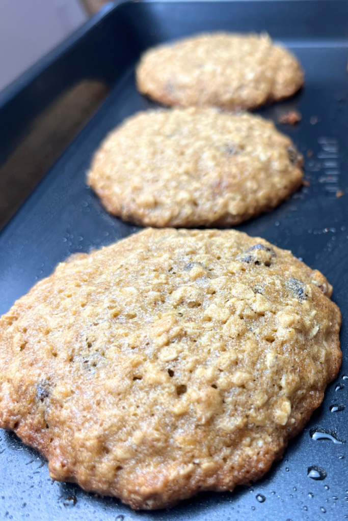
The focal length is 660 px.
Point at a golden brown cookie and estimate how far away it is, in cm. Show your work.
Position in the image: (194, 168)
Opposite edges: (89, 173), (300, 164)
Apparent span = √((300 − 89)² + (173 − 164)²) = 211 px
True span ≈ 7.5 cm
Depth = focal length × true span ÷ apparent span = 660 × 7.5 ÷ 211 = 23.5 cm
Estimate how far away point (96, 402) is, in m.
0.176
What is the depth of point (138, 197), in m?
0.231
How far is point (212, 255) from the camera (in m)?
0.203
